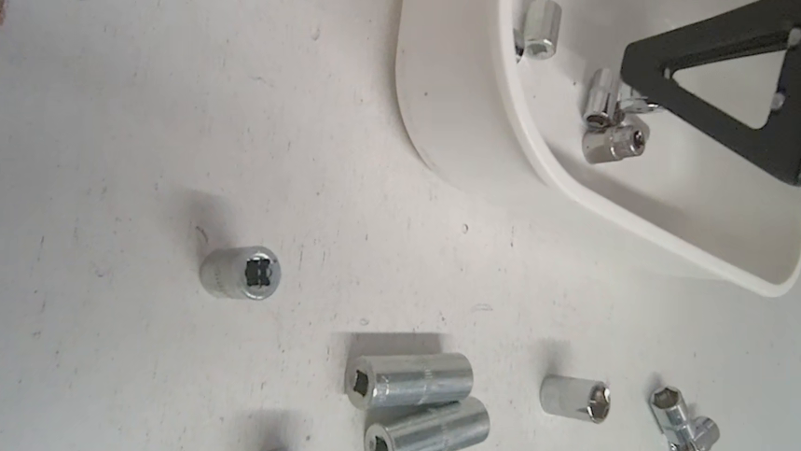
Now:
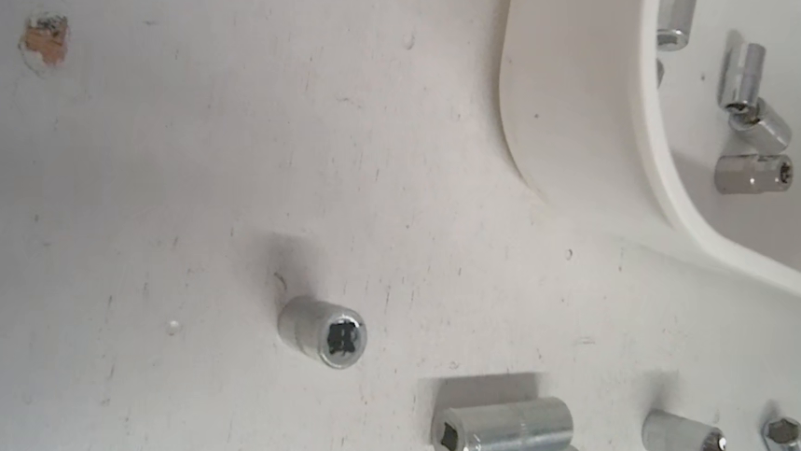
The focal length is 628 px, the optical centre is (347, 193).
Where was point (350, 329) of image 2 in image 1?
[265, 266]
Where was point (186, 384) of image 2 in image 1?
[114, 323]
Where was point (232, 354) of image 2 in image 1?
[158, 298]
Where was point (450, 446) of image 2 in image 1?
[362, 391]
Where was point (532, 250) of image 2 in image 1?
[430, 223]
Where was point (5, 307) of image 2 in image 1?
out of view
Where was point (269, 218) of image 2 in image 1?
[191, 176]
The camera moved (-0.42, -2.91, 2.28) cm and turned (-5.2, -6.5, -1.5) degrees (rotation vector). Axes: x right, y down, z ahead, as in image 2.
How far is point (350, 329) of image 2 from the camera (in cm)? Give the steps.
Match in image 1: (265, 266)
Lens distortion: small, but non-square pixels can throw off triangulation
Depth ≈ 15.8 cm
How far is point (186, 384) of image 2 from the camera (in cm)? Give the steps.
Match in image 1: (114, 323)
Lens distortion: small, but non-square pixels can throw off triangulation
Depth ≈ 15.8 cm
